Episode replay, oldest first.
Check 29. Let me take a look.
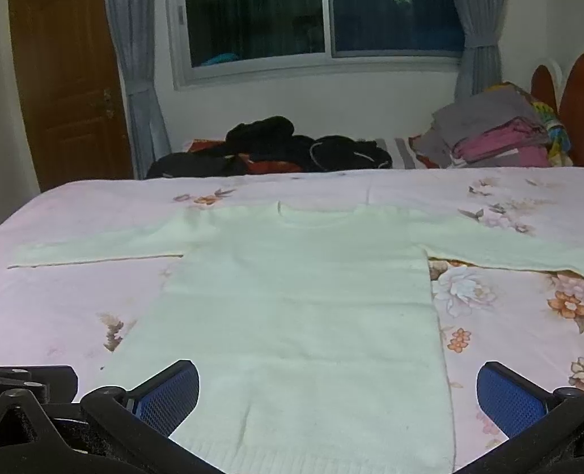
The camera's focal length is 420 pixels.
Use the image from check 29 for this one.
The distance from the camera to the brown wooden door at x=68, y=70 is 2.20 metres.
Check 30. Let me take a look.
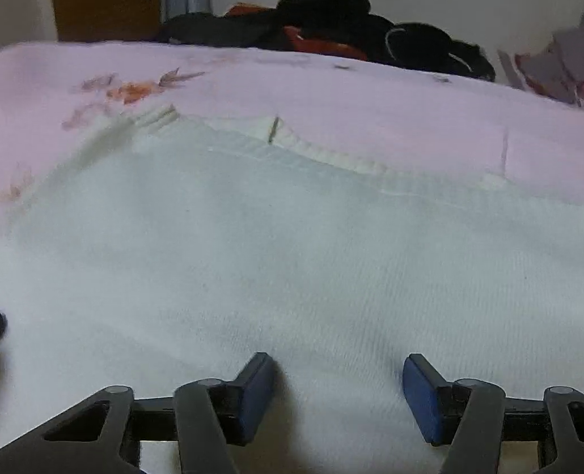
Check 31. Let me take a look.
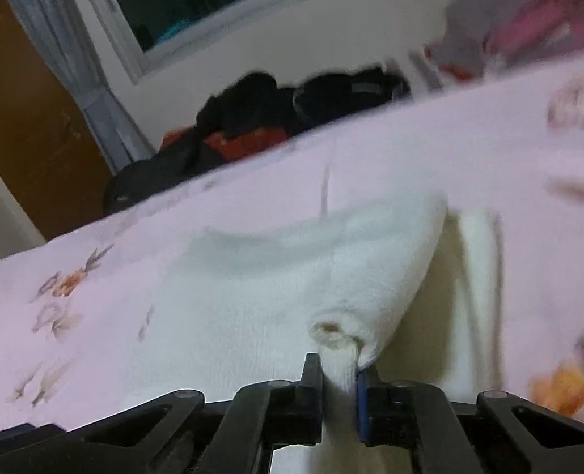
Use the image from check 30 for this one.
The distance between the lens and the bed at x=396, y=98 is 0.35 metres.
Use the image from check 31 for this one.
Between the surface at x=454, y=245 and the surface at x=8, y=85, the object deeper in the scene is the surface at x=8, y=85.
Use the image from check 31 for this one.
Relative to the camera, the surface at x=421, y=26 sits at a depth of 1.59 metres.
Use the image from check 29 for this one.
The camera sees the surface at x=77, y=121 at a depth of 2.34 metres.
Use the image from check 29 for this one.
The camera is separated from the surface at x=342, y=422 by 0.36 metres.
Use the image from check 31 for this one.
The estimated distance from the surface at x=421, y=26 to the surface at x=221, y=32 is 0.88 metres.
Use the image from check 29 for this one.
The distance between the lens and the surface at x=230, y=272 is 0.61 metres.
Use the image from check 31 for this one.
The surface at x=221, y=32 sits 1.74 metres from the camera.
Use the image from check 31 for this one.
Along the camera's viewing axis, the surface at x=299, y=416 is 0.09 metres out.
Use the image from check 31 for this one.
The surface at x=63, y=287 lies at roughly 0.47 metres from the camera.
